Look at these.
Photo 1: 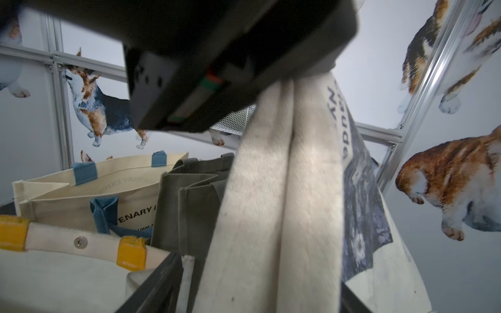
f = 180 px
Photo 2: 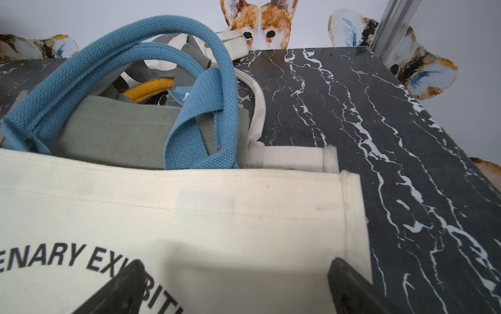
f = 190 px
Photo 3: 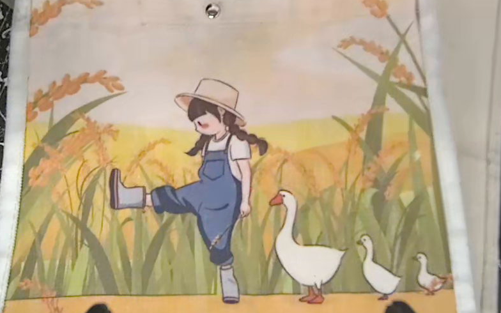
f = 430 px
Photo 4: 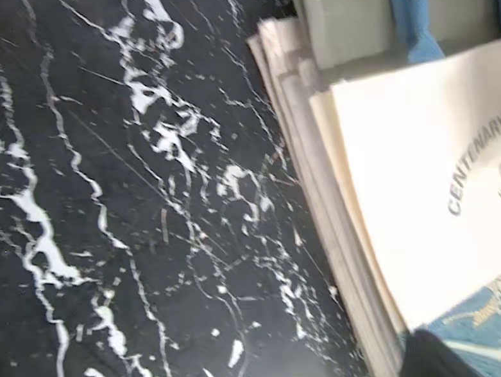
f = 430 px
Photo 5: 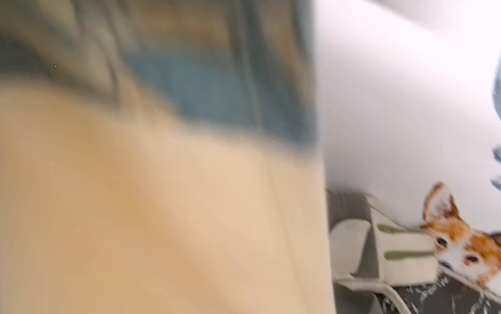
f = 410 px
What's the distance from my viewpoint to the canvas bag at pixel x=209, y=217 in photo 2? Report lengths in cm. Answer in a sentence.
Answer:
The camera's distance to the canvas bag at pixel x=209, y=217 in photo 2 comes out to 11.3 centimetres.
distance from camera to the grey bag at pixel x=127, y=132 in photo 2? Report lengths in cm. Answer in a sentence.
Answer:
Along the camera's viewing axis, the grey bag at pixel x=127, y=132 in photo 2 is 14.7 centimetres out.
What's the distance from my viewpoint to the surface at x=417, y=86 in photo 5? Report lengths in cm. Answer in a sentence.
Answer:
The surface at x=417, y=86 in photo 5 lies at roughly 45.1 centimetres from the camera.
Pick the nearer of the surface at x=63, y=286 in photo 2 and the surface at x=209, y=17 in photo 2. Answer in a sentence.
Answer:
Between the surface at x=63, y=286 in photo 2 and the surface at x=209, y=17 in photo 2, the lens is nearest to the surface at x=63, y=286 in photo 2.
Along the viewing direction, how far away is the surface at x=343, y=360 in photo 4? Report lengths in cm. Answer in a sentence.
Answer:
The camera's distance to the surface at x=343, y=360 in photo 4 comes out to 32.1 centimetres.
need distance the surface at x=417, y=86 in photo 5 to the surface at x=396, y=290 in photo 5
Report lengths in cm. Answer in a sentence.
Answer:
The distance from the surface at x=417, y=86 in photo 5 to the surface at x=396, y=290 in photo 5 is 23.0 centimetres.
